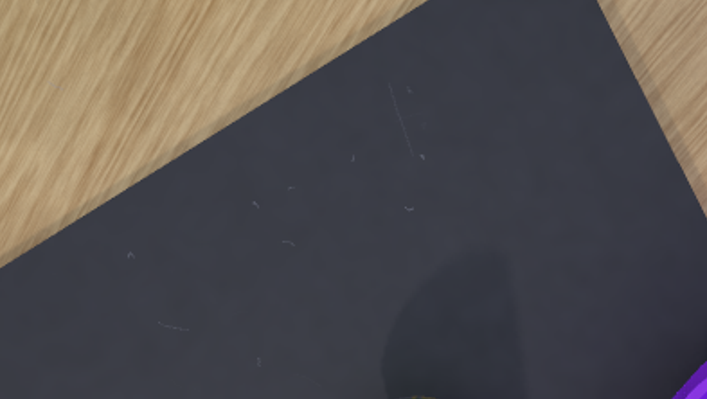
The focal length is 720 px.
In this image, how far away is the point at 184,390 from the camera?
9.80 inches

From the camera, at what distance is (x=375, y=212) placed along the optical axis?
0.698ft

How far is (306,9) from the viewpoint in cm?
20.1

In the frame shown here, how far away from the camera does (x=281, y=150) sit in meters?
0.213

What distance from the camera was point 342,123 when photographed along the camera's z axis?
206mm

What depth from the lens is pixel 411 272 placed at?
217 millimetres

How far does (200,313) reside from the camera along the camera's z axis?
0.237 metres

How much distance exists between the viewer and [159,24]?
211mm
